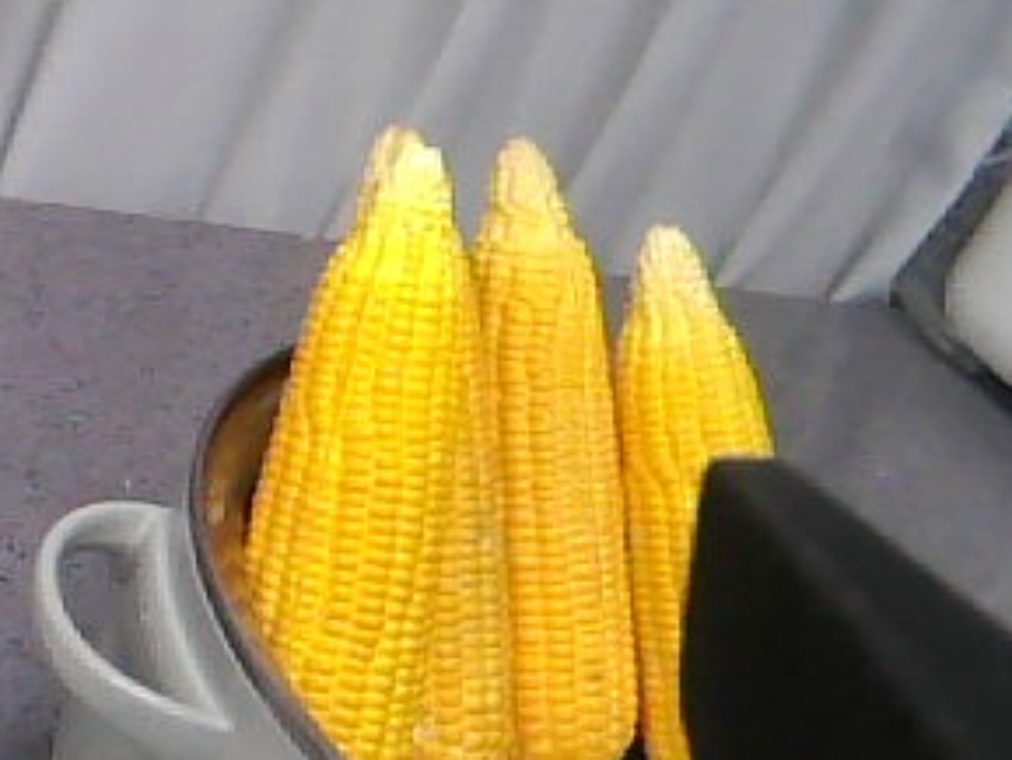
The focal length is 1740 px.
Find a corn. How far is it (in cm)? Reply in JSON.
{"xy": [562, 509], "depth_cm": 48.9}
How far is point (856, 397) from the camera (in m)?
0.941
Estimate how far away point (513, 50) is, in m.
0.886
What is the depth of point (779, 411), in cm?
89.2
